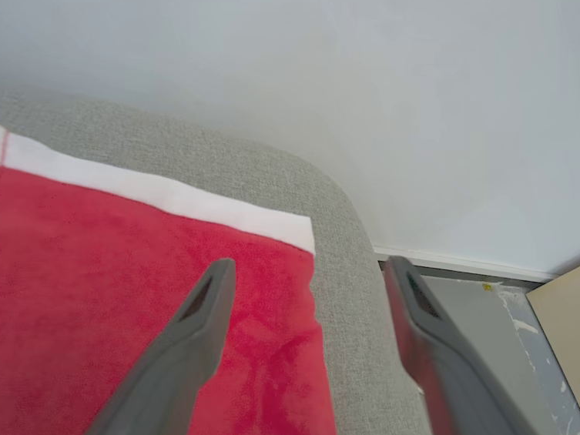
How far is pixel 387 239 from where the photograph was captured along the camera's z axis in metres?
0.699

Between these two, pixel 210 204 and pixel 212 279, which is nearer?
pixel 212 279

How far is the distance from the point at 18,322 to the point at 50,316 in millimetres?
11

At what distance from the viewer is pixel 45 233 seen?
0.194 metres

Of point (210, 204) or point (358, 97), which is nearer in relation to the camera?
point (210, 204)

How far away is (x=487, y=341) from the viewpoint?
0.814m

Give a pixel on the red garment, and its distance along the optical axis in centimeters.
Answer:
[21, 323], 16.4 centimeters

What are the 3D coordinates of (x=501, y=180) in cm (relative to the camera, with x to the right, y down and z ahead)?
(35.4, -6.2, 60.8)

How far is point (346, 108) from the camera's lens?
0.430 metres

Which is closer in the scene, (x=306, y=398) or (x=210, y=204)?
(x=306, y=398)

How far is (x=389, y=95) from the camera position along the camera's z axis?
42.5 cm

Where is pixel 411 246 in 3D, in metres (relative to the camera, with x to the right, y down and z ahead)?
(0.243, 0.058, 0.735)

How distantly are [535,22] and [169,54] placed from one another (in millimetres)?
372

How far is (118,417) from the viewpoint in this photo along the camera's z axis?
6.2 centimetres

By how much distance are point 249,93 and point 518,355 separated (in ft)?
2.758

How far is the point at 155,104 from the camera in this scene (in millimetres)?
385

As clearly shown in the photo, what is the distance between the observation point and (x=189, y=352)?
0.254ft
